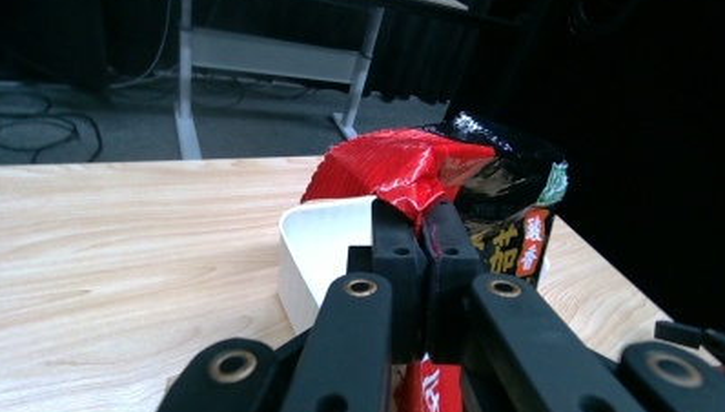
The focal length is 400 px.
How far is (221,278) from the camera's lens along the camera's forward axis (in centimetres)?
37.0

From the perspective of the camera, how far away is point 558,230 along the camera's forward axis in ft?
1.979

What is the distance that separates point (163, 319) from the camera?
0.323m

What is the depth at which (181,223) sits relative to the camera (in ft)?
1.332

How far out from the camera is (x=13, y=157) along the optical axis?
126.9 cm

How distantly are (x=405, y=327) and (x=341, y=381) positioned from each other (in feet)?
0.106

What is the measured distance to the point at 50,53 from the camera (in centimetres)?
141.6

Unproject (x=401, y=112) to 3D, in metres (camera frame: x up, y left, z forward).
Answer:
(0.586, -0.246, 2.466)

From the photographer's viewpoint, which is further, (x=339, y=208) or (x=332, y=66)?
(x=332, y=66)

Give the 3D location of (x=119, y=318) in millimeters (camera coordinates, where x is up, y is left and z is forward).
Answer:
(-89, 192, 314)

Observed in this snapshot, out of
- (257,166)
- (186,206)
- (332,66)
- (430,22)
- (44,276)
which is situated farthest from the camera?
(430,22)

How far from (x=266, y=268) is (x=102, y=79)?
136.6 centimetres

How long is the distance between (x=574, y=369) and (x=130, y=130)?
178.3 centimetres

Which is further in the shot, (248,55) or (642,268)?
(248,55)

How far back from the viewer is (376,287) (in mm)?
72

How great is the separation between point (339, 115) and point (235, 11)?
0.695 m

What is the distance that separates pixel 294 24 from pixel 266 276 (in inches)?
72.12

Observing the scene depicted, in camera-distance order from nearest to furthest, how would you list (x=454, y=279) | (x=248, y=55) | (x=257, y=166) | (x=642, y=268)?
(x=454, y=279) < (x=257, y=166) < (x=642, y=268) < (x=248, y=55)

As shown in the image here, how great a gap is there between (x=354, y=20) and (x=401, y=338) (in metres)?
2.184

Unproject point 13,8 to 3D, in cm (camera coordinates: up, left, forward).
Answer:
(68.4, 120.6, 138.9)

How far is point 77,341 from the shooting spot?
29.2cm

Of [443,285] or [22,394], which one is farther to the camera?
[22,394]

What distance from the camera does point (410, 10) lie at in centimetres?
120.3
